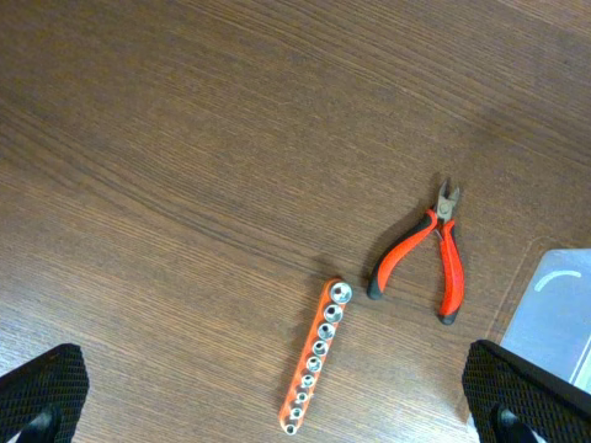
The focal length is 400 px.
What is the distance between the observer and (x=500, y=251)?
12.97 inches

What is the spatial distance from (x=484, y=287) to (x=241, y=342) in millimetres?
199

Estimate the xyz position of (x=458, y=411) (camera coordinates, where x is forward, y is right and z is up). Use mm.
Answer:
(323, 130, -152)

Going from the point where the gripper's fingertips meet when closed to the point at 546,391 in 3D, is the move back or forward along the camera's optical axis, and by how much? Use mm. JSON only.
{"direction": "back", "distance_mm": 25}

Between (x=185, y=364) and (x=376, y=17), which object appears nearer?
(x=185, y=364)

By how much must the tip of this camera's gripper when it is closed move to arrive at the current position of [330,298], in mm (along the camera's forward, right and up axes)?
(208, 31, -24)

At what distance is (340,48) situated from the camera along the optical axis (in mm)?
324

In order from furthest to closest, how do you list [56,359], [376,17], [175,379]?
1. [376,17]
2. [175,379]
3. [56,359]

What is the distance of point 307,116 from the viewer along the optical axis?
1.049ft

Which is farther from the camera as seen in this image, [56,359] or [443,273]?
[443,273]

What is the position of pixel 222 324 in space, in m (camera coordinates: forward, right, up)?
(0.309, -0.057, -0.080)

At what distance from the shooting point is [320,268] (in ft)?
1.039

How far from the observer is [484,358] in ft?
0.293

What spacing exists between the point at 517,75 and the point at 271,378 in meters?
0.317

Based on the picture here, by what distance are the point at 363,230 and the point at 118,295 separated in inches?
7.80

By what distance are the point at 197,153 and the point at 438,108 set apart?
198 millimetres

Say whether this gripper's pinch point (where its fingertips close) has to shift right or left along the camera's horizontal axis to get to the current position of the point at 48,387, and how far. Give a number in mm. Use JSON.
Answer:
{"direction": "left", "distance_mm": 45}

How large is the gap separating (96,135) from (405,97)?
24.8 centimetres

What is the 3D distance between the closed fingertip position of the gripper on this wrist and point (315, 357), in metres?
0.218

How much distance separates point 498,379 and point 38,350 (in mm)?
327

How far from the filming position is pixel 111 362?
0.301 meters

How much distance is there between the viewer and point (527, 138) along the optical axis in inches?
13.17

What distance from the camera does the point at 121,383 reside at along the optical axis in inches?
11.86

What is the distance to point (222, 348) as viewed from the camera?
1.012 feet

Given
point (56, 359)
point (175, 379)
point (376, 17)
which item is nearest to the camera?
point (56, 359)

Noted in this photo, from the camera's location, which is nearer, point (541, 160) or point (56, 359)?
point (56, 359)

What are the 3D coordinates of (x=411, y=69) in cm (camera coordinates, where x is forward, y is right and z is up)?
(32.8, 9.4, 12.4)
